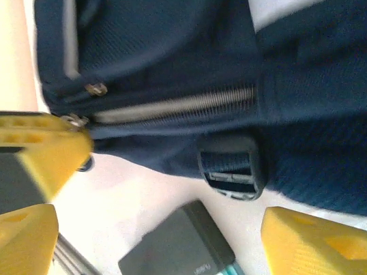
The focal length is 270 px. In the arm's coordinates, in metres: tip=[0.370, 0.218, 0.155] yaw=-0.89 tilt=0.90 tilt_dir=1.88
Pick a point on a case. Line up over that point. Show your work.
Case: at (178, 252)
Going straight down, the gripper lands at: (257, 174)
Gap right in the image: about -0.109 m
Gap up in the image: about -0.130 m
Image right, in the arm's axes = (cos(yaw), sin(yaw)) = (cos(-0.89), sin(-0.89)) = (0.629, -0.777)
Image up, in the arm's axes = (-sin(yaw), cos(yaw)) = (0.777, 0.629)
Move = gap right * image right + gap up * image up = -0.109 * (0.629, -0.777) + (-0.130) * (0.777, 0.629) = (-0.170, 0.003) m
Target = tip + move = (0.370, 0.218) + (-0.170, 0.003) = (0.200, 0.221) m
Length of the move = sqrt((-0.170)^2 + 0.003^2) = 0.170 m
Lined up before moving (within 0.02 m)? 0.170 >= 0.02, so no
